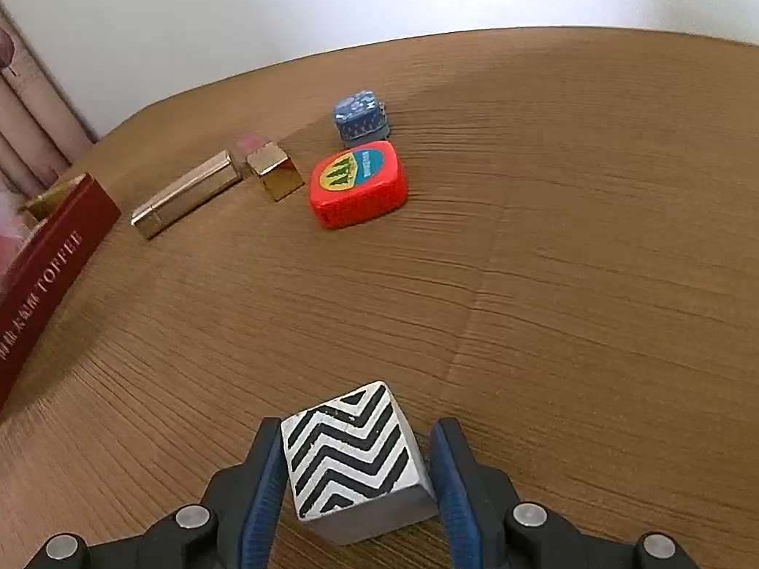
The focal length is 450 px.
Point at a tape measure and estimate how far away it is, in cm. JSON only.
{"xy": [358, 184], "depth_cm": 20.8}
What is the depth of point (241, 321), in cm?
20.7
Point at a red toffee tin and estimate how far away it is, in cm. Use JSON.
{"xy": [25, 307], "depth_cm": 27.8}
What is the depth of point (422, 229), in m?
0.200
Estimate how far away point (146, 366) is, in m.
0.213
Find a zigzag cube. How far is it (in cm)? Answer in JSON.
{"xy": [355, 454], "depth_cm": 10.4}
